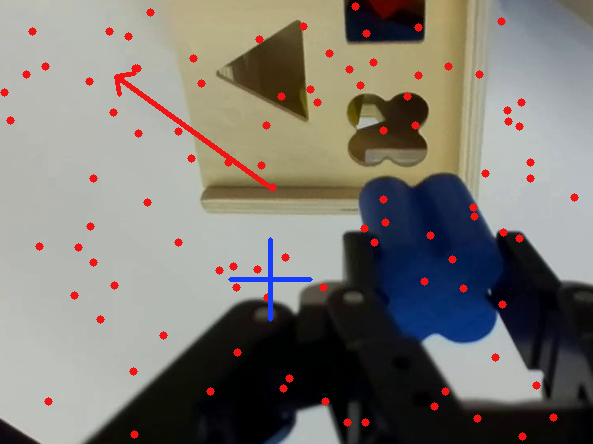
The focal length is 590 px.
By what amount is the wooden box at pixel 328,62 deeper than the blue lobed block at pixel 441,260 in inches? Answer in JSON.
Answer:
{"answer_in": 4.3}
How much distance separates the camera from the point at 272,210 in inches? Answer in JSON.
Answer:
{"answer_in": 11.6}
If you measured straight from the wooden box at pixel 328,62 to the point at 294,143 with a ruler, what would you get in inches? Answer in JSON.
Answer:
{"answer_in": 1.7}
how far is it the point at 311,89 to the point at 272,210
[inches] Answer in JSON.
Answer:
{"answer_in": 2.5}
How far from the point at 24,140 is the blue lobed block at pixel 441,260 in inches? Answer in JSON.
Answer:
{"answer_in": 15.9}
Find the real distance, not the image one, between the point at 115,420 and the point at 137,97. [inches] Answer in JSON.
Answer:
{"answer_in": 14.4}
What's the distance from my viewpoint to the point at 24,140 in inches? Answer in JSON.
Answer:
{"answer_in": 18.2}
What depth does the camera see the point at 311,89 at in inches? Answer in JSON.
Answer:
{"answer_in": 10.5}
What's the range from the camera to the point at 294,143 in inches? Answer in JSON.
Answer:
{"answer_in": 11.1}
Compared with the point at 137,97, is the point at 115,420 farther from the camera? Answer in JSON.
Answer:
{"answer": false}
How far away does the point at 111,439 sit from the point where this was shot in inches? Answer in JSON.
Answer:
{"answer_in": 3.5}
